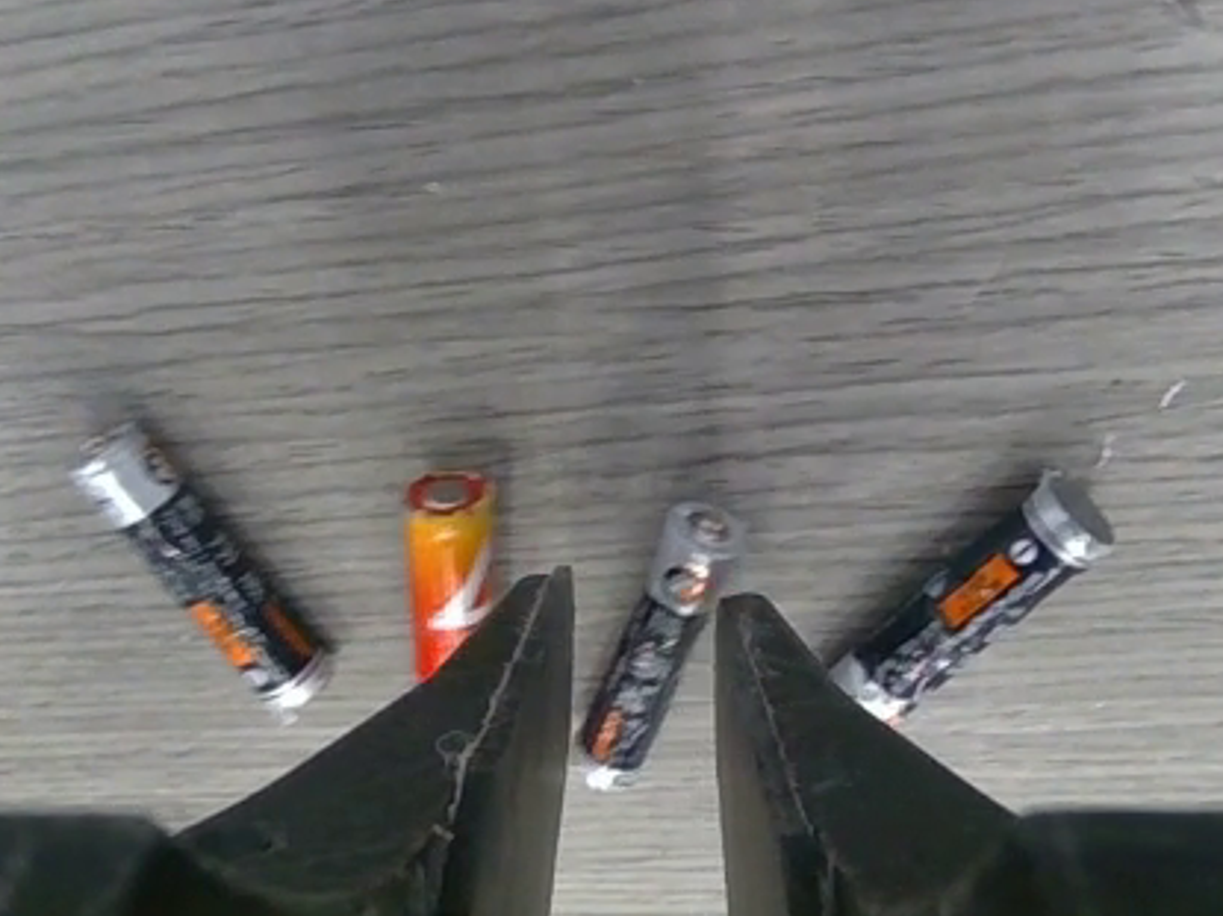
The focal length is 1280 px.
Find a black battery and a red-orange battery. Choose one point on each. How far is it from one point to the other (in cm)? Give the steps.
Black battery: at (210, 572), depth ≈ 15.8 cm
Red-orange battery: at (452, 587), depth ≈ 15.2 cm
Offset in the image plane ≈ 3.1 cm
Depth offset = 15.8 − 15.2 = 0.6 cm
Distance = √(offset in the image plane² + depth offset²) = √(3.1² + 0.6²) = 3.2 cm
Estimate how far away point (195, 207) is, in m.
0.141
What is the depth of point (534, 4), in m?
0.124
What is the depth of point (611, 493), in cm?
15.4
